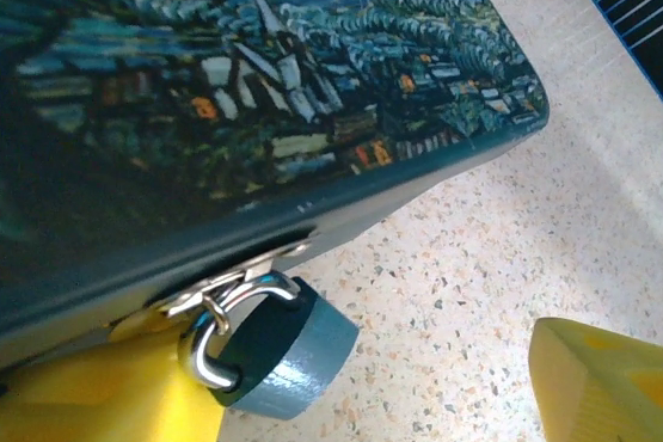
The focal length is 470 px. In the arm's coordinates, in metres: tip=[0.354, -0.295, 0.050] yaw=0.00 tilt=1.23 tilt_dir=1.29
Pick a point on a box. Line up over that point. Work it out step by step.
Box: at (292, 63)
Where the gripper would land: (289, 378)
Offset right in the image ≈ -0.040 m
Offset up in the image ≈ 0.026 m
Image right, in the arm's axes = (cos(yaw), sin(yaw)) = (cos(0.00), sin(0.00)) = (1.000, 0.000)
Image up, in the arm's axes = (-sin(yaw), cos(yaw)) = (0.000, 1.000)
Move = offset right × image right + offset up × image up = -0.040 × (1.000, 0.000) + 0.026 × (0.000, 1.000) = (-0.040, 0.026) m
Target = tip + move = (0.354, -0.295) + (-0.040, 0.026) = (0.314, -0.269) m
Length of the move = √((-0.040)² + 0.026²) = 0.048 m
Lined up to begin with (within 0.02 m)? 0.048 ≥ 0.02, so no
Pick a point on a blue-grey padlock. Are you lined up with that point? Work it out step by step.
Blue-grey padlock: at (280, 356)
Where the gripper would land: (289, 378)
Offset right in the image ≈ -0.021 m
Offset up in the image ≈ -0.007 m (measured in the arm's xy plane; from this camera angle, the point appears above the landing spot)
Image right, in the arm's axes = (cos(yaw), sin(yaw)) = (cos(0.00), sin(0.00)) = (1.000, 0.000)
Image up, in the arm's axes = (-sin(yaw), cos(yaw)) = (0.000, 1.000)
Move = offset right × image right + offset up × image up = -0.021 × (1.000, 0.000) + (-0.007) × (0.000, 1.000) = (-0.021, -0.007) m
Target = tip + move = (0.354, -0.295) + (-0.021, -0.007) = (0.333, -0.302) m
Length of the move = √((-0.021)² + (-0.007)²) = 0.022 m
Lined up (within 0.02 m)? 0.022 ≥ 0.02, so no
